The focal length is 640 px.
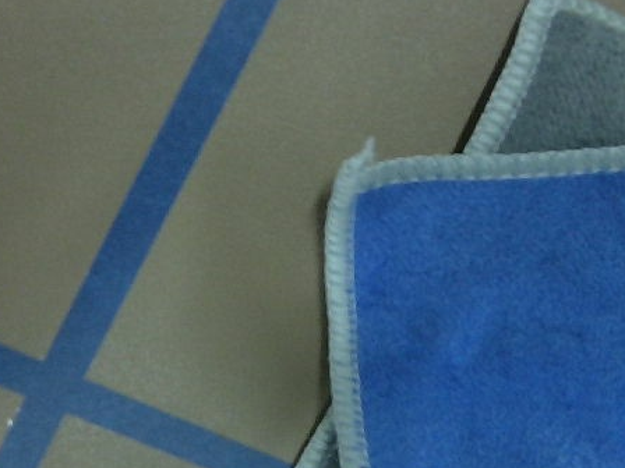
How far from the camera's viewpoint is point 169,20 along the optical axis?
5.68 inches

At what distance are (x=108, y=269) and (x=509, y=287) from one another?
0.098m

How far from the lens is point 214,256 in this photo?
156mm

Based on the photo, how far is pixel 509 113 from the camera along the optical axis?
0.499 ft

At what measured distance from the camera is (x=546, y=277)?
0.159 metres

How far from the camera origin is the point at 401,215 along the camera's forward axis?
15.6cm

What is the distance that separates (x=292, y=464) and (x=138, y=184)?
0.083m

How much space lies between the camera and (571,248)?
15.7 centimetres

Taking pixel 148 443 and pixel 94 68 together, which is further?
pixel 148 443

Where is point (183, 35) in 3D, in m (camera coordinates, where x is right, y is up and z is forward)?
(-0.029, 0.044, 0.145)

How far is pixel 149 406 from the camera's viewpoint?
163 millimetres

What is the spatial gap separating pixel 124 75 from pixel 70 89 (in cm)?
1.2

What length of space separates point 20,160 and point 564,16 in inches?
5.10

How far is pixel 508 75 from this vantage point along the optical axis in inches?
5.92

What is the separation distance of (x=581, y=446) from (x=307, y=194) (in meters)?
0.096

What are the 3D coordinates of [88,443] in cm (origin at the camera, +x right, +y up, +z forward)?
(-5.6, -5.3, 16.4)

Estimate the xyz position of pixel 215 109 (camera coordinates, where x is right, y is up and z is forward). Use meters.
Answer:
(-0.022, 0.029, 0.149)

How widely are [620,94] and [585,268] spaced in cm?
4.3

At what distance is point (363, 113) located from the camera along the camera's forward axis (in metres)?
0.152
